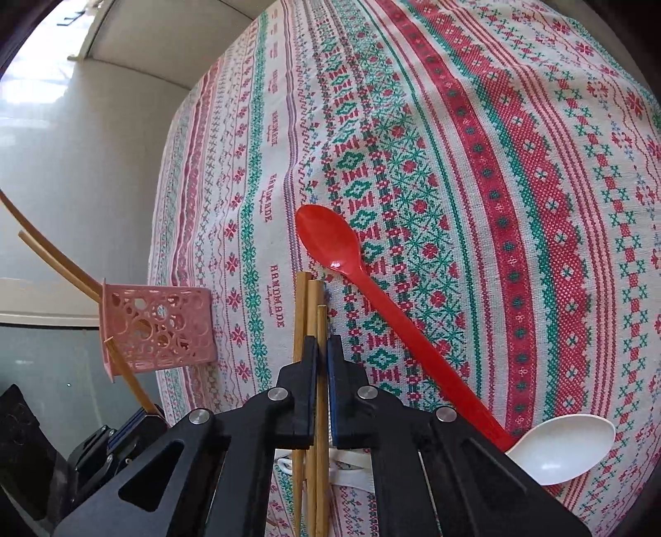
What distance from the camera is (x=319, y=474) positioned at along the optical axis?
0.387ft

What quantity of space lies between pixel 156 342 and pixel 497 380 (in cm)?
22.1

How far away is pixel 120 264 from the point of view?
1.561 ft

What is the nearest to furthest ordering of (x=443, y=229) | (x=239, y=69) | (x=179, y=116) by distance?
(x=443, y=229) < (x=239, y=69) < (x=179, y=116)

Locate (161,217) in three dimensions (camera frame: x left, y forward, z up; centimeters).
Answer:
(25.8, 33.7, 9.9)

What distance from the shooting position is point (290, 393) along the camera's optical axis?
8.1 cm

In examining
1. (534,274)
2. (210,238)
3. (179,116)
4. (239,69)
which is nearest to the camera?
(534,274)

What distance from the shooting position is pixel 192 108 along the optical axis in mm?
322

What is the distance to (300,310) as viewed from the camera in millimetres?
135

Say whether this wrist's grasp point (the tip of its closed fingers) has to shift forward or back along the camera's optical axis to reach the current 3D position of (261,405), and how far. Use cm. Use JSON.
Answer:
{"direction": "back", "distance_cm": 5.4}

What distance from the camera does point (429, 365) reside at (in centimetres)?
10.1

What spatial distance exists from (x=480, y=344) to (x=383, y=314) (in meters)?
0.047

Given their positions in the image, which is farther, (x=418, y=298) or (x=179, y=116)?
(x=179, y=116)

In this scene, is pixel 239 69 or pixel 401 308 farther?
pixel 239 69

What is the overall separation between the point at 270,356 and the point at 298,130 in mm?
164

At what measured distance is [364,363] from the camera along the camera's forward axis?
124 millimetres

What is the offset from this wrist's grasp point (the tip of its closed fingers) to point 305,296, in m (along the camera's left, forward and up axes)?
(0.011, 0.006, 0.027)

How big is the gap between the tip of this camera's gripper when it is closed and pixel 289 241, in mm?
70

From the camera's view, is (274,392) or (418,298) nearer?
(274,392)

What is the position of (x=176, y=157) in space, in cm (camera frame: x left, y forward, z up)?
(23.9, 32.8, 19.8)

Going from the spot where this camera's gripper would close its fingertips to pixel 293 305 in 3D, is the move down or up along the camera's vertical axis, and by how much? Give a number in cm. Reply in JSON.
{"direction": "up", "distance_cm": 2.1}

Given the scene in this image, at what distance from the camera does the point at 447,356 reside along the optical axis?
100 millimetres

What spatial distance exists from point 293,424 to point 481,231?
0.104 m

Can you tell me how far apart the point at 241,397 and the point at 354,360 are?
115 mm

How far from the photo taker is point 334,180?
0.137 metres

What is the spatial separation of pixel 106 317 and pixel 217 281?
0.102 m

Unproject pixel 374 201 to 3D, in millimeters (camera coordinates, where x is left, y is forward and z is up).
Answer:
(-26, 123, 39)
